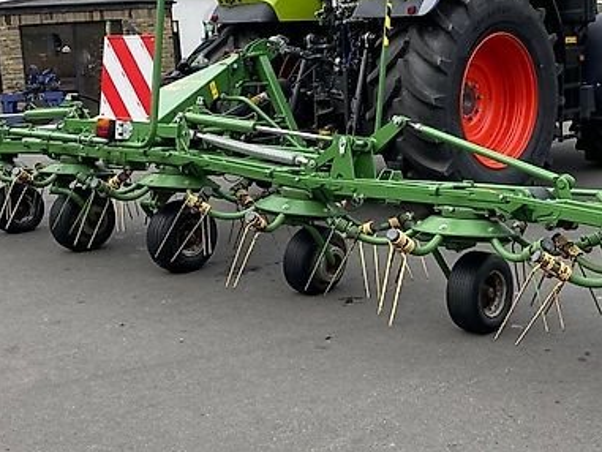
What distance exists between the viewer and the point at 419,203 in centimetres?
470

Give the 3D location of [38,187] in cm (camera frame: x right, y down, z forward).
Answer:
(-174, -26, 691)

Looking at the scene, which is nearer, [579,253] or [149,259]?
[579,253]

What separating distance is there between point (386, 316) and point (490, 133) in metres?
2.54

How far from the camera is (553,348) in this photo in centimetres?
432

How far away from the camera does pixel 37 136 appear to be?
6795 mm

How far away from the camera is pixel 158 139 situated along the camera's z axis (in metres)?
5.98

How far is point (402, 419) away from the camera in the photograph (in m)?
3.68

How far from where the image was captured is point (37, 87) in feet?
52.7

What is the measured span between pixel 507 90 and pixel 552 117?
15.1 inches

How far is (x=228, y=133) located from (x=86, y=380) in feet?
7.98

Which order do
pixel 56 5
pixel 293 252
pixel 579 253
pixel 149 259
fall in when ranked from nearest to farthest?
pixel 579 253 → pixel 293 252 → pixel 149 259 → pixel 56 5

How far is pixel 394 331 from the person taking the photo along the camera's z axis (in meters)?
4.70

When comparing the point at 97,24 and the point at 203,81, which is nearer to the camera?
the point at 203,81

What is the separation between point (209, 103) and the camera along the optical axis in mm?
6860

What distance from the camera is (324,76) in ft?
23.0

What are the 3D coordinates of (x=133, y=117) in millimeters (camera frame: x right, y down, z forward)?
(-978, -637, 6033)

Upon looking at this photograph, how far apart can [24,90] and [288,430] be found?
46.8 feet

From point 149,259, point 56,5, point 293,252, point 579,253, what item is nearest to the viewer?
point 579,253

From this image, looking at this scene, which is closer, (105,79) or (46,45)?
(105,79)

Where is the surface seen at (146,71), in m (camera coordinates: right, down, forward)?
(-0.90, -0.90, 5.97)

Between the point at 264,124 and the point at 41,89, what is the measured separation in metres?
10.3

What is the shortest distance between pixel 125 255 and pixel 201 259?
715 millimetres
